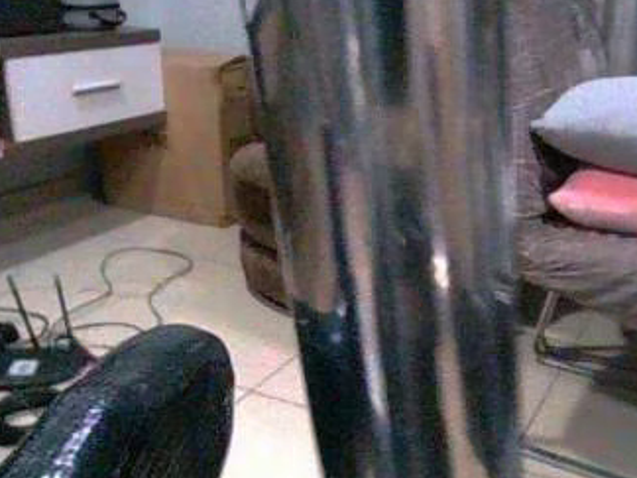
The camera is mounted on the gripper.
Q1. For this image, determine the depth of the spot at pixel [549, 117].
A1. 1333 mm

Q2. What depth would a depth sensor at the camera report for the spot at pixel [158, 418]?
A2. 81 mm

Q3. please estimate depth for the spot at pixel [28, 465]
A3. 70 mm

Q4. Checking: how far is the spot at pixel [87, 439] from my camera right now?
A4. 73 mm

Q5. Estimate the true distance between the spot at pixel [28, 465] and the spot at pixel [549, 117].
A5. 1350 mm

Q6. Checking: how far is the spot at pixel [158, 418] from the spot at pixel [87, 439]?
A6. 9 mm

